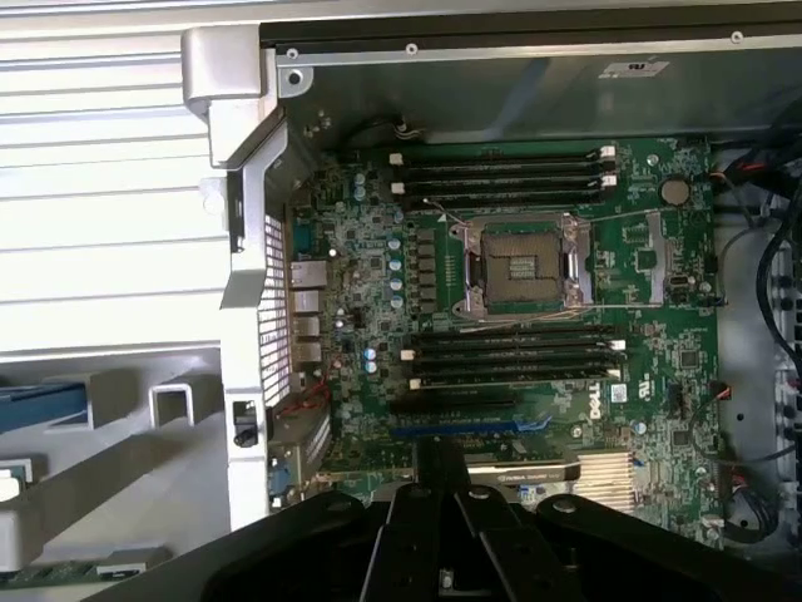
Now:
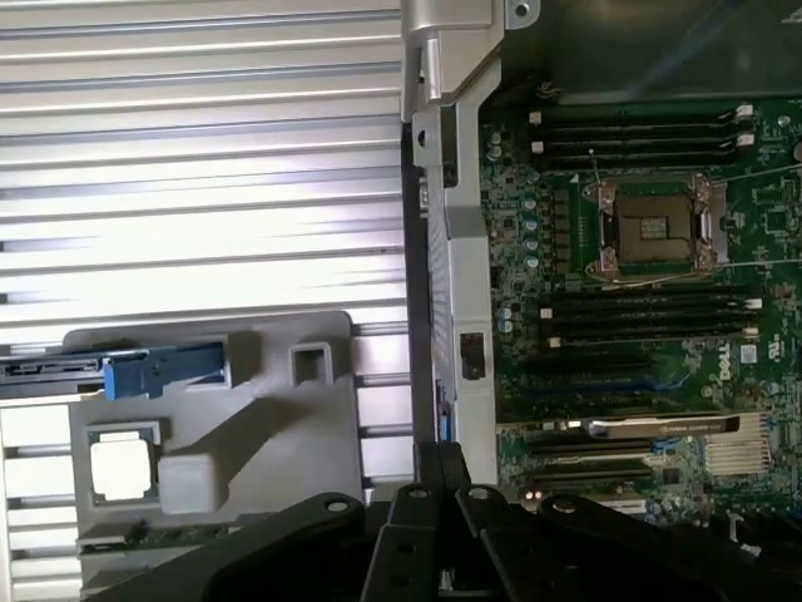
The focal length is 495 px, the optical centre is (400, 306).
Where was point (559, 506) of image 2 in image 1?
on the gripper
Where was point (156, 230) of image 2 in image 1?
[32, 267]
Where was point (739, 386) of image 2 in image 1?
[609, 426]
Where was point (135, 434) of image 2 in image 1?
[7, 472]
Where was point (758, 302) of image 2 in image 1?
[622, 344]
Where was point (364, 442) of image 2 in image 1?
hidden
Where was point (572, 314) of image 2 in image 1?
[439, 353]
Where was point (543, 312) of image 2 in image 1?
[403, 354]
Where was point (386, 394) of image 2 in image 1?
hidden
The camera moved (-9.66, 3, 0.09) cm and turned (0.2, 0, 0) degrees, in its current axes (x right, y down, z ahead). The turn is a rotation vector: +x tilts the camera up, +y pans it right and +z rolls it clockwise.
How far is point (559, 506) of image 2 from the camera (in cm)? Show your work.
In image 1: it moves with the camera, so can't triangulate
Estimated depth: about 10.3 cm
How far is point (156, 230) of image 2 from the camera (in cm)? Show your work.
In image 1: (32, 267)
Lens distortion: small
Without the rotation = (32, 267) rotated by (-0.2, 0, 0) degrees = (32, 269)
Disparity in x = 32 - 156 = -124 px
Pixels from centre = 32 - 400 = -368 px
Depth = (focal length * move right - pixels from centre * move ahead) / disparity = (495 * (-9.66) - (-368) * 0.09) / (-124) = (-4781.7 - (-33.12)) / (-124) = -4748.58 / (-124) = 38.3 cm
